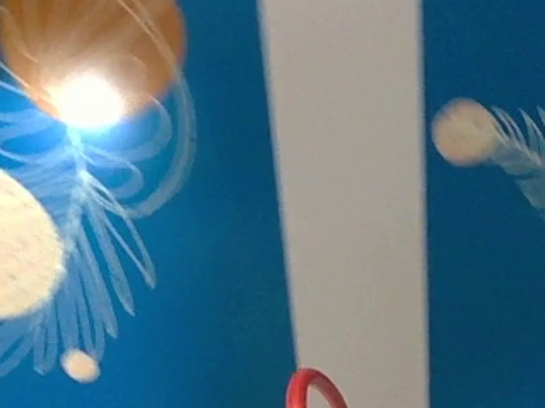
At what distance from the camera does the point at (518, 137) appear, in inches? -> Its depth is about 21.4 inches.
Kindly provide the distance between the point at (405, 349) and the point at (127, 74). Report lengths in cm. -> roughly 35.2 centimetres
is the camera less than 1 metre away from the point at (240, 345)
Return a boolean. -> true
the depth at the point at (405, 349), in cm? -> 62.1 centimetres, roughly.
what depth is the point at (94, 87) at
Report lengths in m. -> 0.589 metres, roughly.
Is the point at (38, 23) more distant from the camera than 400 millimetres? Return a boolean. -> true
